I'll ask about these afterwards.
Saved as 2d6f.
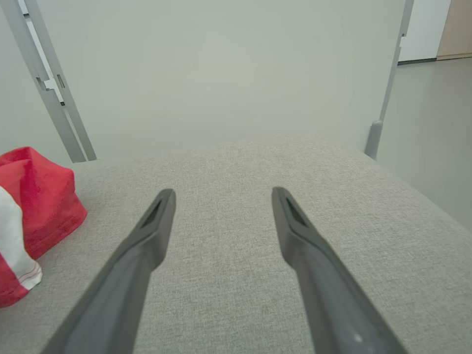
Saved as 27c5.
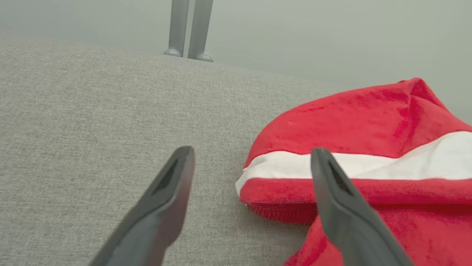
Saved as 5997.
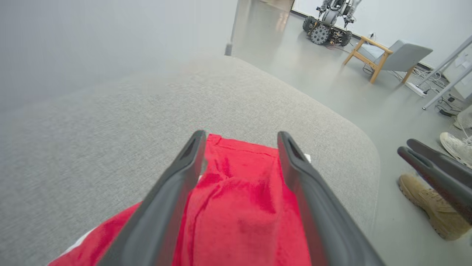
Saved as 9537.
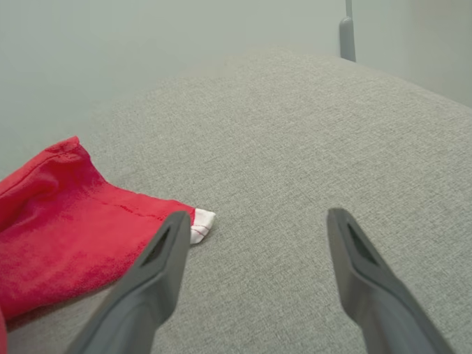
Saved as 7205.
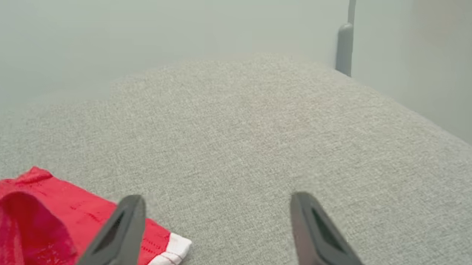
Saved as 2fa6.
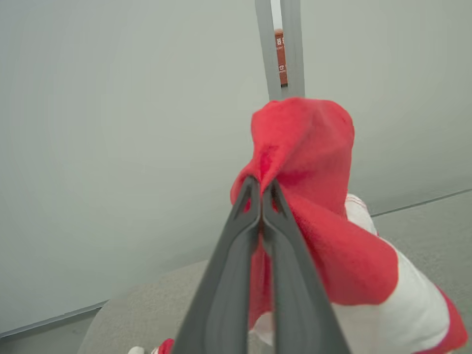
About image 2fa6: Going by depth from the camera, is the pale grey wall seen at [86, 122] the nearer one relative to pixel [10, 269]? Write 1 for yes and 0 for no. 1
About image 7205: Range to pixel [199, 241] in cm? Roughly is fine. In camera coordinates, pixel [199, 241] has a depth of 22 centimetres.
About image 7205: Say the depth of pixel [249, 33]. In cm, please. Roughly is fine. The photo places pixel [249, 33] at a depth of 86 centimetres.
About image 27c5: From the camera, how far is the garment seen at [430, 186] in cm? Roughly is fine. The garment seen at [430, 186] has a depth from the camera of 15 centimetres.
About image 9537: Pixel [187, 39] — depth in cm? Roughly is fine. The estimated depth of pixel [187, 39] from the camera is 77 centimetres.
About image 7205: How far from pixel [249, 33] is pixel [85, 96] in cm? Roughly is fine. Pixel [85, 96] and pixel [249, 33] sit about 51 centimetres from each other.
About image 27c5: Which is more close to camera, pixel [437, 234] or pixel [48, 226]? From the camera's viewpoint, the closer of pixel [437, 234] and pixel [48, 226] is pixel [437, 234].
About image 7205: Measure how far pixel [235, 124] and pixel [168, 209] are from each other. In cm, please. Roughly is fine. The straight-line distance between pixel [235, 124] and pixel [168, 209] is 12 centimetres.
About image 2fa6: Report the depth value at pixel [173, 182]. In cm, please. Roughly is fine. Pixel [173, 182] sits 61 centimetres from the camera.
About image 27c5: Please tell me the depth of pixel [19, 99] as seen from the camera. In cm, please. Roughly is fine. The camera sees pixel [19, 99] at a depth of 24 centimetres.
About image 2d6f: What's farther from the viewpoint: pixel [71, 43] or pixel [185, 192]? Between pixel [185, 192] and pixel [71, 43], the one that lies farther from the camera is pixel [71, 43].
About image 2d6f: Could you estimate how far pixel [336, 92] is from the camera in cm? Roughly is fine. The distance from the camera to pixel [336, 92] is 80 centimetres.
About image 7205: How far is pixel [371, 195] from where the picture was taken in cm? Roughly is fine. From the lens, pixel [371, 195] is about 25 centimetres away.
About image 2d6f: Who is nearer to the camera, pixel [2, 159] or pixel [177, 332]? Looking at pixel [2, 159] and pixel [177, 332], what sits nearer the lens is pixel [177, 332].
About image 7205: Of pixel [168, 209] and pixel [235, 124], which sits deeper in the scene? Given pixel [168, 209] and pixel [235, 124], the farther one from the lens is pixel [235, 124].
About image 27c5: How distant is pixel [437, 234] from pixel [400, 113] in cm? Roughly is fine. The estimated distance from pixel [437, 234] to pixel [400, 113] is 10 centimetres.
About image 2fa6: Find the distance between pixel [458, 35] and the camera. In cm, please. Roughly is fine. Looking through the camera, pixel [458, 35] is about 47 centimetres away.
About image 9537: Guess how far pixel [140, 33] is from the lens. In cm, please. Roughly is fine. Pixel [140, 33] appears at a camera distance of 73 centimetres.
